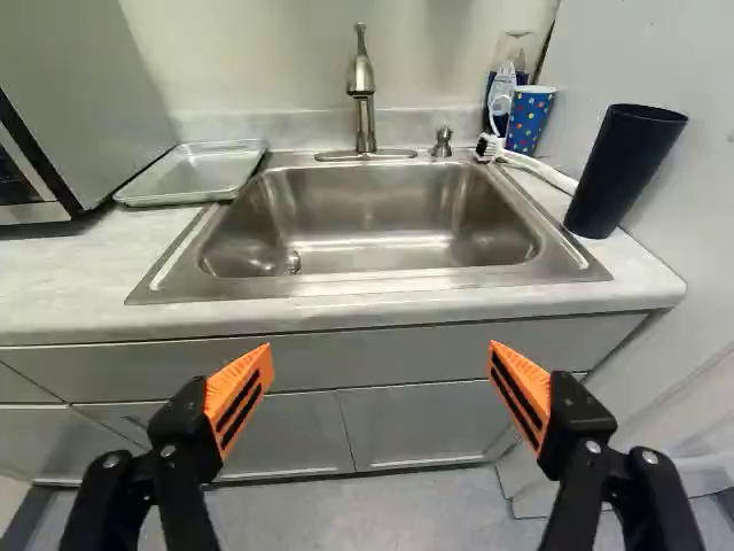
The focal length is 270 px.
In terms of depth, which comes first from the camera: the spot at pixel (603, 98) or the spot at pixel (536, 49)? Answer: spot at pixel (603, 98)
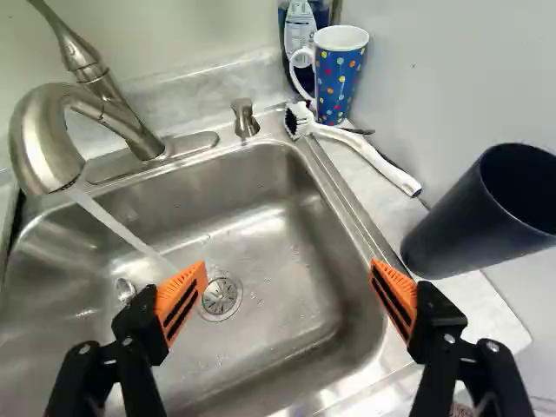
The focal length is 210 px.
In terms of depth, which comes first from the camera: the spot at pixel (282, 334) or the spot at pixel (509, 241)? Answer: spot at pixel (509, 241)
